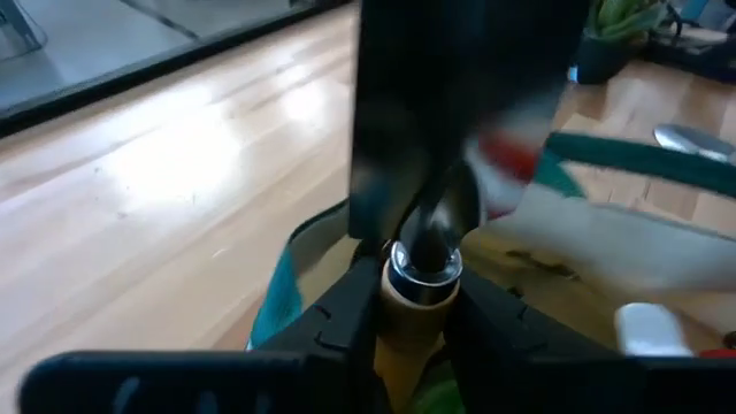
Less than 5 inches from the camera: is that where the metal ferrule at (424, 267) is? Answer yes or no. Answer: yes
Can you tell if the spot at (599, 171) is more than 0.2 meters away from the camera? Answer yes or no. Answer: yes
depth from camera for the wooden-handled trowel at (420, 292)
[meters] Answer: 0.079 meters
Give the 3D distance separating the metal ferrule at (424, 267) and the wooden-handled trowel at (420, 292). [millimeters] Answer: 5 millimeters
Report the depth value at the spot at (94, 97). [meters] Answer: 0.408 meters
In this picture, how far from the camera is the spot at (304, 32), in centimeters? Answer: 53.0 centimeters
